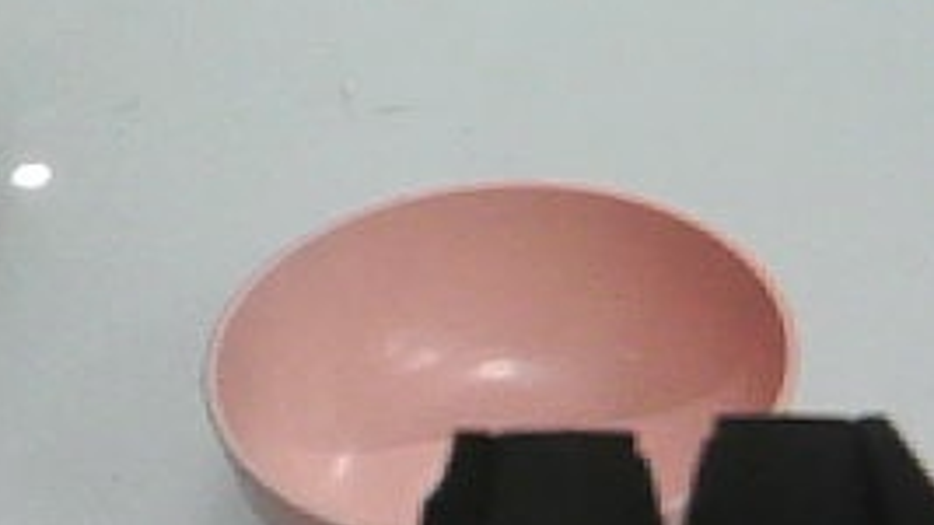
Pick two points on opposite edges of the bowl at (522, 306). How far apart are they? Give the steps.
Actual size: about 13.4 cm
Edge pixels: (227, 445), (777, 295)
Apparent size = sqrt((777 - 227)^2 + (445 - 295)^2) = 570 px
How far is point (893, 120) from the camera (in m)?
0.597
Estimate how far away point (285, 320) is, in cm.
41.8
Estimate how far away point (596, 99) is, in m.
0.610
